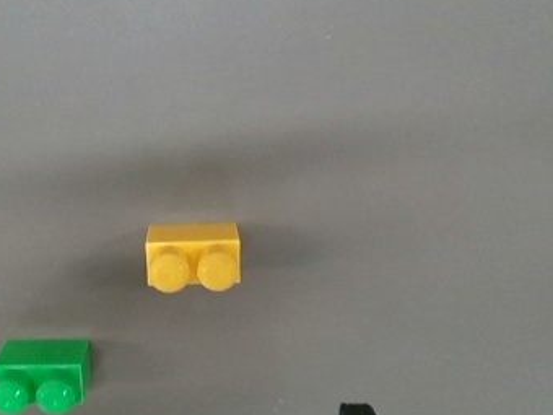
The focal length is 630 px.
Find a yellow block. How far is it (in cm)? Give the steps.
Location: (199, 253)
Endpoints: (147, 259), (240, 256)
Apparent size = √((240 - 147)² + (259 - 256)²) = 93 px
True size ≈ 6.0 cm
Depth = focal length × true size / apparent size = 630 × 6.0 / 93 = 40.6 cm
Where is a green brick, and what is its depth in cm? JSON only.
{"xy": [44, 373], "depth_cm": 43.4}
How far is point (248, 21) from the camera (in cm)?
41.4
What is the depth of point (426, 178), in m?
0.445
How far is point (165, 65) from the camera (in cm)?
41.9
